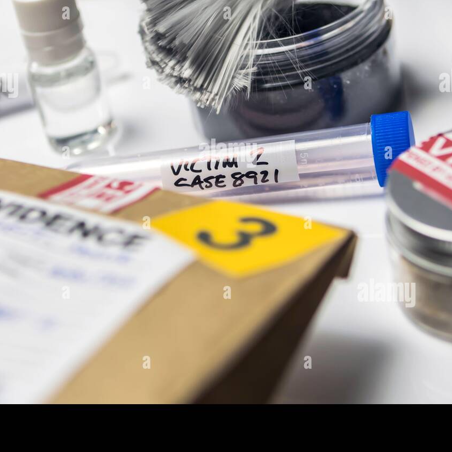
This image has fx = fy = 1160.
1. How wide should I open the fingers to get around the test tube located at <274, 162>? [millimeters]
approx. 19 mm
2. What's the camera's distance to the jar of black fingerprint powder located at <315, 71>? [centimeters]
approx. 35.1 cm
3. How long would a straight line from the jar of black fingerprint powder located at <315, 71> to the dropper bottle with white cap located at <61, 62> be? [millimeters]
approx. 82 mm
